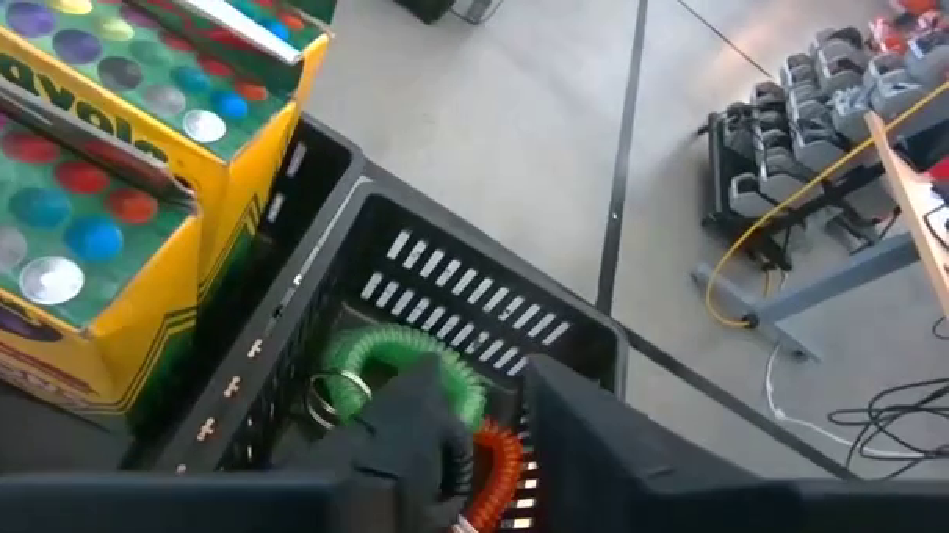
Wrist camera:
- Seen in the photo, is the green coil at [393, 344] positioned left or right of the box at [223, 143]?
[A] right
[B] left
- A
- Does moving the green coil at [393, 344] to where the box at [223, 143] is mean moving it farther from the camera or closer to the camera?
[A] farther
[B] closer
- B
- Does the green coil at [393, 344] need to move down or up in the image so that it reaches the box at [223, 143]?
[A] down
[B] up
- B
